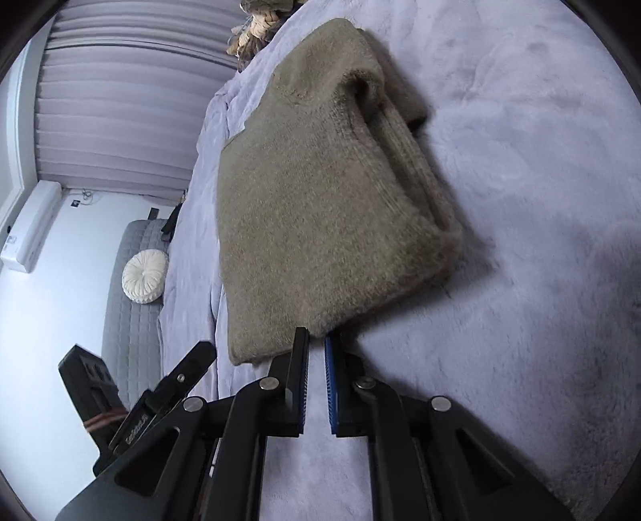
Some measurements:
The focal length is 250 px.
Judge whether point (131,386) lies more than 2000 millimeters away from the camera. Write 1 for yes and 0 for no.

0

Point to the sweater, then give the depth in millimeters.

(320,209), 102 millimeters

